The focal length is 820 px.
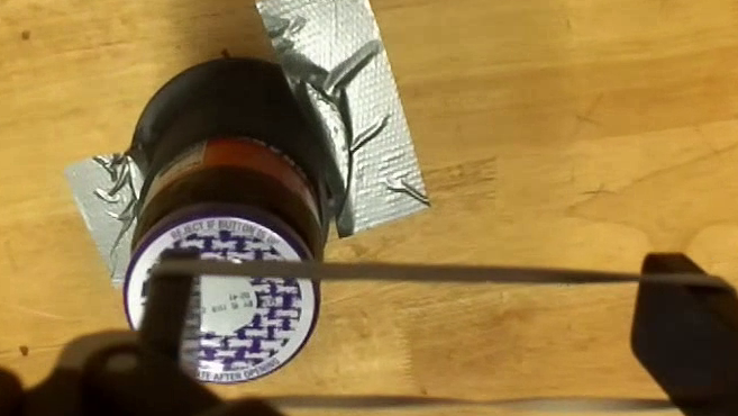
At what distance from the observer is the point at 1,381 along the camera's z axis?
0.345 ft

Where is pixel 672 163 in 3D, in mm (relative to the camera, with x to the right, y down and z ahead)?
(145, -22, 419)

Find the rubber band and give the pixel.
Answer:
(475, 274)

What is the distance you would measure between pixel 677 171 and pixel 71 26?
0.976 feet

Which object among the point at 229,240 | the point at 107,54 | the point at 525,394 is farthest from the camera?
the point at 525,394

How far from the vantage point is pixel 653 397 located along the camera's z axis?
0.473 metres

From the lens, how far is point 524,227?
42.5cm

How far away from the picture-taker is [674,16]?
39.0 centimetres

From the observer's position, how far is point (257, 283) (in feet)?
0.892

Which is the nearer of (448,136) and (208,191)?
(208,191)

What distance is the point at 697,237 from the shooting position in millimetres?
437

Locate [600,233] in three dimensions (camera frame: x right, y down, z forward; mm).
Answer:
(114, 12, 430)

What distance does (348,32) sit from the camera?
0.376 metres

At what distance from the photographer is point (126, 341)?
4.58 inches

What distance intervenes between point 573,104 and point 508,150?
1.44 inches

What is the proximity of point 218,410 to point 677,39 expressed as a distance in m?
0.352

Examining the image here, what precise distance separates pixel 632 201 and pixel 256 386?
0.215 m

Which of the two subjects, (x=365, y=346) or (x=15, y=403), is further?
(x=365, y=346)
